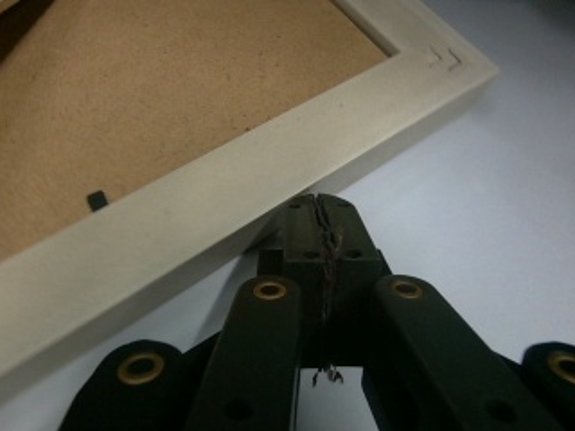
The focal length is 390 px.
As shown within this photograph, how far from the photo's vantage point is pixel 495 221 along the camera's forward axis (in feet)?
0.412

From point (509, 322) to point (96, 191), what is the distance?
130mm

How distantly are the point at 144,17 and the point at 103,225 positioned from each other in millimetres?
92

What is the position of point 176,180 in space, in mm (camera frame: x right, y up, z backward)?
(-34, 11, -119)

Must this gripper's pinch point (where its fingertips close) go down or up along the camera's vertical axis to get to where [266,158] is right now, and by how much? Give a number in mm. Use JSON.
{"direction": "up", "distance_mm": 26}

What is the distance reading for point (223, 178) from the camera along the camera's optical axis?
0.121 metres

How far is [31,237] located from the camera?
0.114 metres

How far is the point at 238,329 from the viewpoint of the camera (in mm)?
63

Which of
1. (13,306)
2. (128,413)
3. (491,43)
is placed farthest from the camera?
(491,43)

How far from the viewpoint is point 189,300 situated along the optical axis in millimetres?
114

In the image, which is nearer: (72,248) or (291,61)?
(72,248)

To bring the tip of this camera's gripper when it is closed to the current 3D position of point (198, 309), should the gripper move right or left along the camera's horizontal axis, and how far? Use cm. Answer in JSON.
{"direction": "left", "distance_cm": 3.3}

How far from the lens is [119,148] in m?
0.129

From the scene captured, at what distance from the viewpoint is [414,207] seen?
125 mm

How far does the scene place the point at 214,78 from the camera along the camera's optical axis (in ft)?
0.472

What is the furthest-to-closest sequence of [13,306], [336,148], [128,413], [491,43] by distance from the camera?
[491,43], [336,148], [13,306], [128,413]

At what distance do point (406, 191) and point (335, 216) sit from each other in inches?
1.77

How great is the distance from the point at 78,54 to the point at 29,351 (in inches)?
4.19

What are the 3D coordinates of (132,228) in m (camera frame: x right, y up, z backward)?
(-0.045, -0.004, -0.112)

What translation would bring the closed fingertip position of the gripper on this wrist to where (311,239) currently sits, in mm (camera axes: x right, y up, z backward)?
(-2, 2, 29)

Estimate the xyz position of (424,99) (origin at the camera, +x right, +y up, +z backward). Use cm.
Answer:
(4.9, 4.2, -14.1)

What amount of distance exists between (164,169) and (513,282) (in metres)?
0.114

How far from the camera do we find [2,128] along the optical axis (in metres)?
0.128

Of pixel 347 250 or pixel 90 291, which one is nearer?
pixel 347 250

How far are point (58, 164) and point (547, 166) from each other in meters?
0.165

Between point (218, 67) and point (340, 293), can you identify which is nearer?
point (340, 293)

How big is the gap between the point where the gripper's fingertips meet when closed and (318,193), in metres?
0.015
